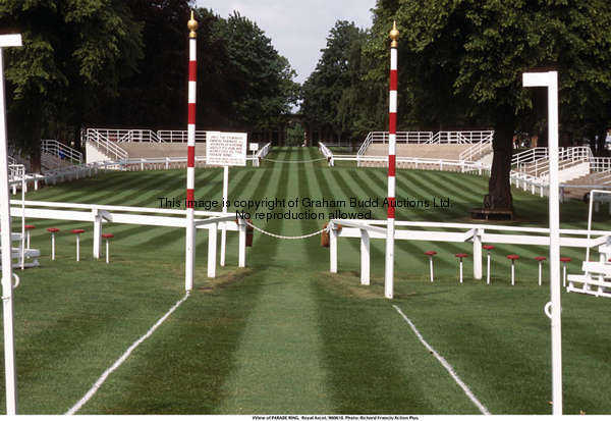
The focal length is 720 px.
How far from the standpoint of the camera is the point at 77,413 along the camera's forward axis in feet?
20.4

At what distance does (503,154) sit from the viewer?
31.7 metres

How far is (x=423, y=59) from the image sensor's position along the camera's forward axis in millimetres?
29906

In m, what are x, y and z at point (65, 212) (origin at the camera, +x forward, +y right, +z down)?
(17.31, -5.73, 0.05)

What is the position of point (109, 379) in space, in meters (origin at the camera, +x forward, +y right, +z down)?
(7.23, -1.95, 1.69)

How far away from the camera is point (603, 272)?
43.8 feet

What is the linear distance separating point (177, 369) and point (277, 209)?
25.4 metres

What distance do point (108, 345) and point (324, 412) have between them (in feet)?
11.1

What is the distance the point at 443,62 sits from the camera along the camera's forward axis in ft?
93.2

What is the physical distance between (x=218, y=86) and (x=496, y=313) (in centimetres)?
6264

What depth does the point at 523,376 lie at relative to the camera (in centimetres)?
773

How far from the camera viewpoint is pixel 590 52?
89.6ft

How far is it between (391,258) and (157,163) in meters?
46.2

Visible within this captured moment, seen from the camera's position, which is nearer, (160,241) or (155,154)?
(160,241)

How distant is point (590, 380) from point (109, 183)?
39116mm

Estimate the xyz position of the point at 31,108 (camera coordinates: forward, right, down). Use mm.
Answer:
(37906, -14350, -5325)

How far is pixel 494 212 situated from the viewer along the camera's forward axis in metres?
30.7

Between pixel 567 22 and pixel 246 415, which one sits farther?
pixel 567 22

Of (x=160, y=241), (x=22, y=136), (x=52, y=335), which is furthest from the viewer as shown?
(x=22, y=136)

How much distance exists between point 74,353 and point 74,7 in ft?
105

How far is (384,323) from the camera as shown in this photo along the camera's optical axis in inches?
413

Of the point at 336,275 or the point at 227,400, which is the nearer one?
the point at 227,400

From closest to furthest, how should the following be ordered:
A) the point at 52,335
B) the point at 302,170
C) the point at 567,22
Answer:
the point at 52,335 → the point at 567,22 → the point at 302,170
